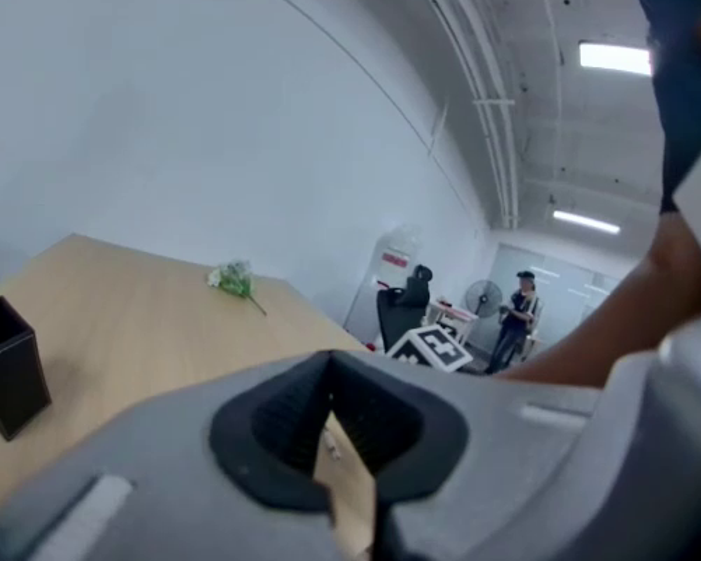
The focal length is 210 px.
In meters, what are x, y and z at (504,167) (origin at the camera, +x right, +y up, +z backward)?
(2.117, 1.428, -2.301)

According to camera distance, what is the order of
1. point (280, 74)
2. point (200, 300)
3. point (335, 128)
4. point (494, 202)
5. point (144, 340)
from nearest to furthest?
1. point (144, 340)
2. point (200, 300)
3. point (280, 74)
4. point (335, 128)
5. point (494, 202)

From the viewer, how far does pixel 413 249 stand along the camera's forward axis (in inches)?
61.96

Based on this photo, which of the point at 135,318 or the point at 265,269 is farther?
the point at 265,269

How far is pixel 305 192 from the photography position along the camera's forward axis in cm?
104.4

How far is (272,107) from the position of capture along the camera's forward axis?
0.73 meters

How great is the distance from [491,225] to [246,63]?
5199mm

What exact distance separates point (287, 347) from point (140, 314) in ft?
1.26

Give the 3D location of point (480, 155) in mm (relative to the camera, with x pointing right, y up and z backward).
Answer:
(2117, 1875, -2762)

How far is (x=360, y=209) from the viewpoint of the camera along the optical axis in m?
1.38

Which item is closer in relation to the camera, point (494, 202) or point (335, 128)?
point (335, 128)

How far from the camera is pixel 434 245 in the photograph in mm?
2411

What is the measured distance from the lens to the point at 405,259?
1.56 meters

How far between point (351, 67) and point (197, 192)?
3.822 ft

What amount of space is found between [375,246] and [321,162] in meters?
0.80

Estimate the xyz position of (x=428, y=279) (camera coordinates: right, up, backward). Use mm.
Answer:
(889, 5, -2375)

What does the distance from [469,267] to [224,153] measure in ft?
13.84

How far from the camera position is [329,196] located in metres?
1.16

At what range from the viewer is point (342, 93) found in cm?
94.0

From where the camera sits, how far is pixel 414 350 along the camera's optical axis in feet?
0.76

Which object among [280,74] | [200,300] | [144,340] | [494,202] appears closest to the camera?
[144,340]

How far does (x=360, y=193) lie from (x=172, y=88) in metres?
1.17

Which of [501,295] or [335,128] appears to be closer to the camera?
[335,128]
